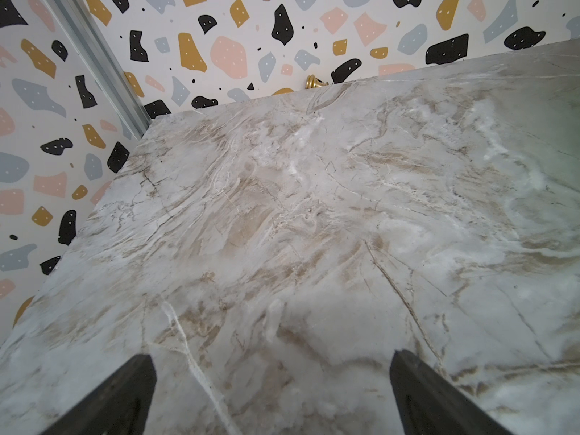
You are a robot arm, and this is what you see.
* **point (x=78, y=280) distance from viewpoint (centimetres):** 22.8
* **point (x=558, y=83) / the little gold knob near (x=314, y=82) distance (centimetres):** 29.5
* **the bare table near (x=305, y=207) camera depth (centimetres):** 24.3
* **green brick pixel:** not in view
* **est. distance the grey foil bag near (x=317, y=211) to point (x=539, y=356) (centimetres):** not in the image
